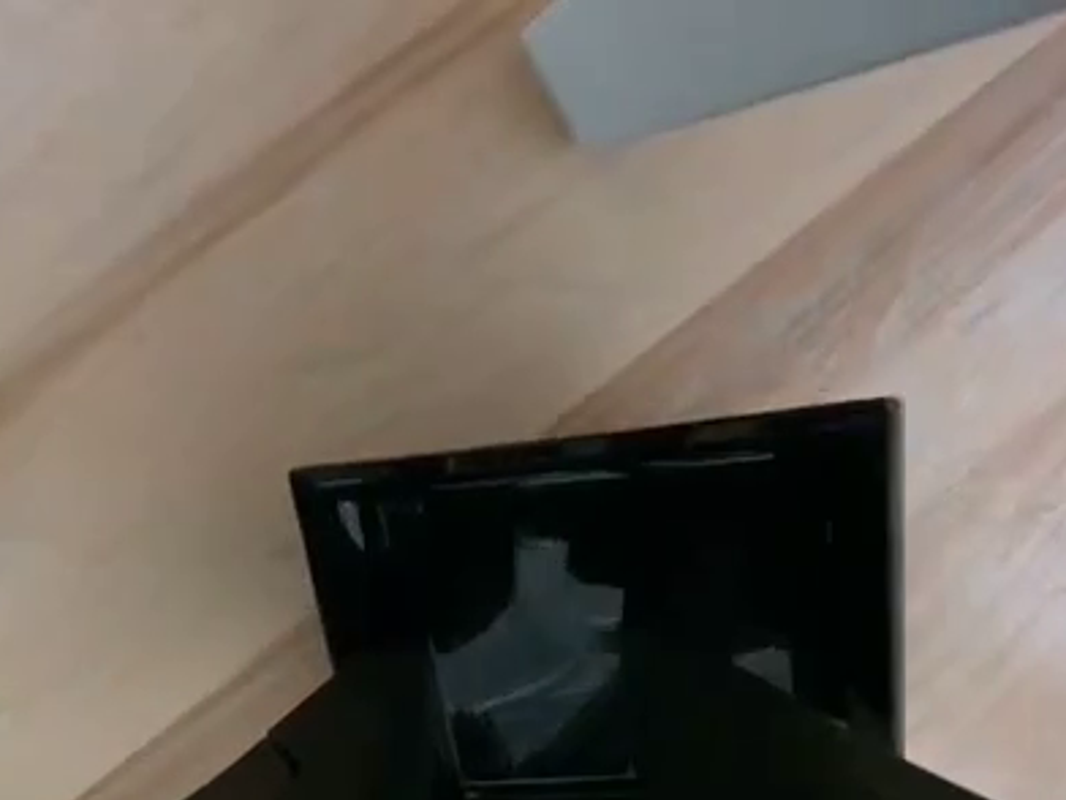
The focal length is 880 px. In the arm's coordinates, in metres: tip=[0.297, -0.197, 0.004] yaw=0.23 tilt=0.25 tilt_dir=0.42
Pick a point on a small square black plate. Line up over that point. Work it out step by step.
Small square black plate: pixel (770, 556)
Going straight down, the gripper lands at: (515, 651)
Gap right in the picture ~ 0.023 m
Gap up in the picture ~ 0.017 m
Picture right, in the arm's axes = (cos(yaw), sin(yaw)) = (cos(0.23), sin(0.23)) = (0.974, 0.228)
Picture up, in the arm's axes = (-sin(yaw), cos(yaw)) = (-0.228, 0.974)
Move = gap right * picture right + gap up * picture up = 0.023 * (0.974, 0.228) + 0.017 * (-0.228, 0.974) = (0.019, 0.022) m
New position = tip + move = (0.297, -0.197) + (0.019, 0.022) = (0.316, -0.175) m
Distance to move = sqrt(0.019**2 + 0.022**2) = 0.029 m
Lined up to begin with (within 0.02 m)? 0.029 >= 0.02, so no
